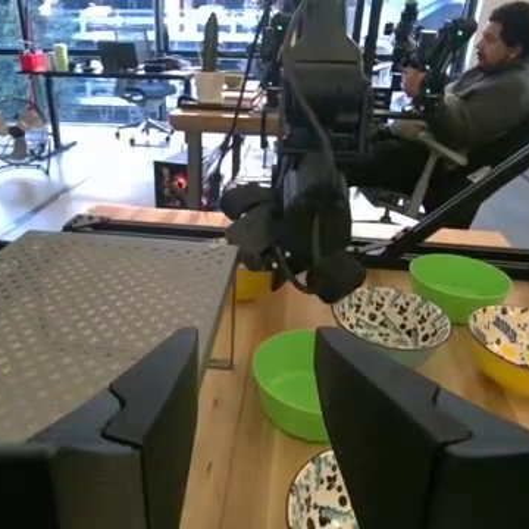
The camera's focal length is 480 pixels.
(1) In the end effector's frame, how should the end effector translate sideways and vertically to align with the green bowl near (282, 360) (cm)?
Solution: Right: 5.6 centimetres, then down: 19.4 centimetres.
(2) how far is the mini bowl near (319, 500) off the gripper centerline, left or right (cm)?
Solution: Right: 6.1 centimetres.
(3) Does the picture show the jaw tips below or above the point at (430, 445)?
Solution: Above.
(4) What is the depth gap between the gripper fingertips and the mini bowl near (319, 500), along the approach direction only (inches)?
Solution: 6.2 inches.
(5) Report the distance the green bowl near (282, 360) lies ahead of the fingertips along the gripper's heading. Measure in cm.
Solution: 32.3 centimetres.
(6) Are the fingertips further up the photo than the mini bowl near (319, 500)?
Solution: Yes.
